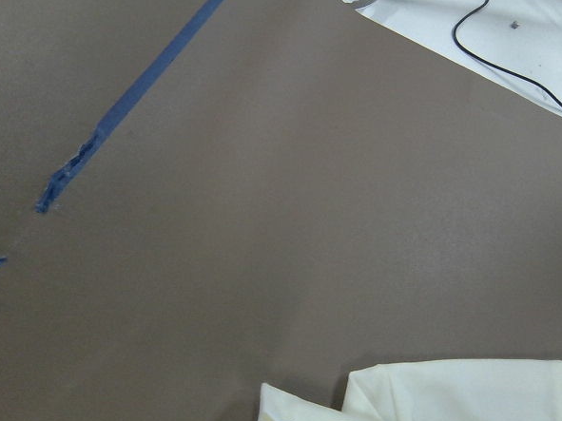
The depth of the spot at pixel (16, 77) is 0.26 m.
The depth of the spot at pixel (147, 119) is 0.27 m.
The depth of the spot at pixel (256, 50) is 0.31 m.
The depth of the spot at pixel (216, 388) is 0.21 m.
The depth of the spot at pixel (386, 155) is 0.30 m.
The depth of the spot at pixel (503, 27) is 0.57 m.
